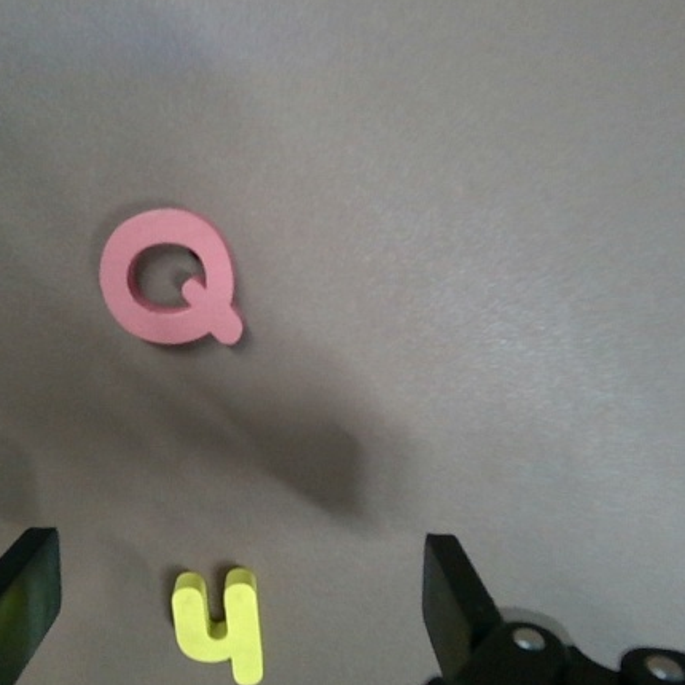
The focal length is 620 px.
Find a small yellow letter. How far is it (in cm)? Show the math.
Pixel: (207, 641)
Edge pixels: (175, 632), (258, 626)
Size in pixels = √((258 - 175)² + (632 - 626)²) = 83 px
True size ≈ 2.3 cm
Distance from the camera = focal length · true size / size in pixels = 620 · 2.3 / 83 = 17.2 cm
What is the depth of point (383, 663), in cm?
18.4
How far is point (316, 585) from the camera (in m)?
0.177
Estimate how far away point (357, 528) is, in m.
0.174
